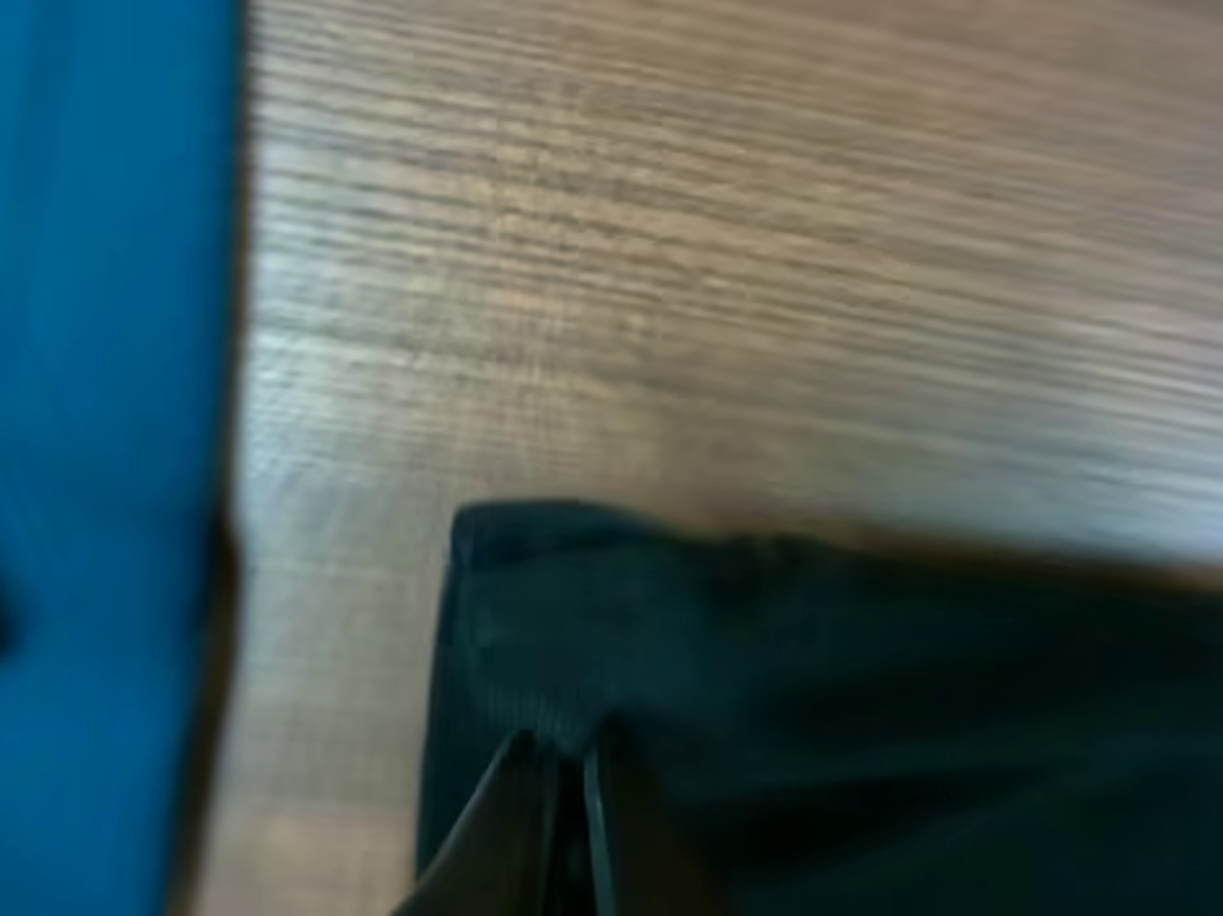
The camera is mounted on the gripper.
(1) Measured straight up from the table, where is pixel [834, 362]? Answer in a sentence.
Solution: Relative to the table, the height of pixel [834, 362] is 0.0 cm.
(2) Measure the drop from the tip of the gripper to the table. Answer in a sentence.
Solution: To bring its tips level with the table, the hand must descend 3.0 cm.
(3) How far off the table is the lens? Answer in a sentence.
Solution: The camera is 12.4 cm above the table.
